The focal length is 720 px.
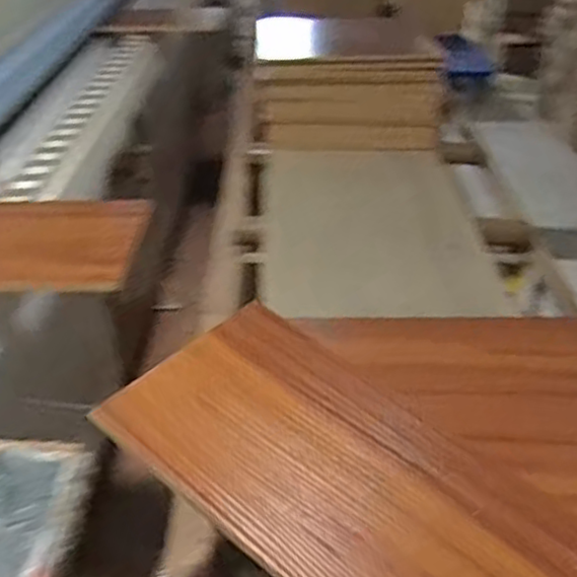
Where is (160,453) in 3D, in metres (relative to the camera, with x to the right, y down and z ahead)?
(-0.093, 0.121, 0.516)

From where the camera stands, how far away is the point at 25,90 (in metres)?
1.220

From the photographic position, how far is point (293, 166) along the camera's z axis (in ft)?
4.714

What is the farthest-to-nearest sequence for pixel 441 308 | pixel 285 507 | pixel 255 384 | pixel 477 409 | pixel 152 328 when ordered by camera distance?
pixel 152 328
pixel 441 308
pixel 477 409
pixel 255 384
pixel 285 507

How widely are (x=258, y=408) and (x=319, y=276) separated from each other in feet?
2.493

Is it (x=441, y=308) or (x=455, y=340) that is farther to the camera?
(x=441, y=308)

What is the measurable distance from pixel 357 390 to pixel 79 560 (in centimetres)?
102.8

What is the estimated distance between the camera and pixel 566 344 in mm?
827

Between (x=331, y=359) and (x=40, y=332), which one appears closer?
(x=331, y=359)

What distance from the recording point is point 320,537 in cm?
48.2

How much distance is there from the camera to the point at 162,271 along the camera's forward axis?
2498mm

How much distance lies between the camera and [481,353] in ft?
2.638

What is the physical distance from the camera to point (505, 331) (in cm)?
84.1

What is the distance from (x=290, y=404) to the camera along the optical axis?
1.880 feet

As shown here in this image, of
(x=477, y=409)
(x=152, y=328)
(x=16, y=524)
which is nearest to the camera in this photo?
(x=16, y=524)

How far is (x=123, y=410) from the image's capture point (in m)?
0.539

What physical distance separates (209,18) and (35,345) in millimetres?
1309

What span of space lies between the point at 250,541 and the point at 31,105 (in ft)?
3.332

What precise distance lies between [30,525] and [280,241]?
2.643 ft

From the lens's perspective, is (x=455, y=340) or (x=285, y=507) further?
(x=455, y=340)

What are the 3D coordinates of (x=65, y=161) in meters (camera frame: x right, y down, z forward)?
(-0.328, -0.185, 1.070)

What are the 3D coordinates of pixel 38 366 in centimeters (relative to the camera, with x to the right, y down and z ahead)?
(-43.7, 13.7, 124.4)

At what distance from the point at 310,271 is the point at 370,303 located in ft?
0.451
